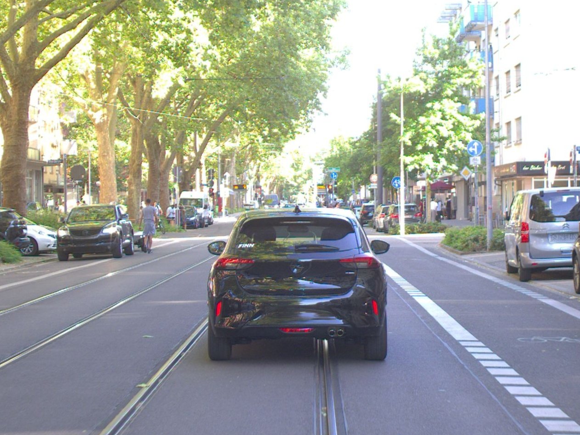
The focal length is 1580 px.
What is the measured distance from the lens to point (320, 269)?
14153 mm

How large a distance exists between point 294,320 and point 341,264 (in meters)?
0.66

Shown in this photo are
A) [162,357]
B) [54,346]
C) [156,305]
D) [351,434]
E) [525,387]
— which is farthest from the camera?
[156,305]

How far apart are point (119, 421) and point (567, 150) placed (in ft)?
229

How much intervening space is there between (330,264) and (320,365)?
1.09 metres

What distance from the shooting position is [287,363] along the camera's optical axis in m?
14.9

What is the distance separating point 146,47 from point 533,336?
5900 centimetres

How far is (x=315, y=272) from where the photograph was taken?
1407cm

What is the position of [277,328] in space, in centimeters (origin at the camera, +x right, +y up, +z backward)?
(-11, -99, -1407)

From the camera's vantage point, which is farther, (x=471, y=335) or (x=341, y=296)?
(x=471, y=335)

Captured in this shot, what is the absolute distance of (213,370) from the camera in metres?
14.2

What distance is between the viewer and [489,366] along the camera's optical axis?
14898mm

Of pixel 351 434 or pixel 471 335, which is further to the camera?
pixel 471 335

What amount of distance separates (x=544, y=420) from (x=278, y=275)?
3.54 m

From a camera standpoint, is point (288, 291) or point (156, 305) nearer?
point (288, 291)

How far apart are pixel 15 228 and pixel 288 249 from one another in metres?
35.1

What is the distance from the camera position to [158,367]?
14.6m

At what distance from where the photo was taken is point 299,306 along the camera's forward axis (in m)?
14.0

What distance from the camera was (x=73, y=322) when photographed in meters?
20.3

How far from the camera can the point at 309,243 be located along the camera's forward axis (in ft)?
46.9

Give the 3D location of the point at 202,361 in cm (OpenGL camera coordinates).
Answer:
(-84, -137, -1510)

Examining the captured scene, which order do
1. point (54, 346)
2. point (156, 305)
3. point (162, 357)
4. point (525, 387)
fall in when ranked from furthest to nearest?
point (156, 305), point (54, 346), point (162, 357), point (525, 387)

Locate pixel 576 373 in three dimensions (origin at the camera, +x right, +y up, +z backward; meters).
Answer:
(2.63, -1.43, -14.44)
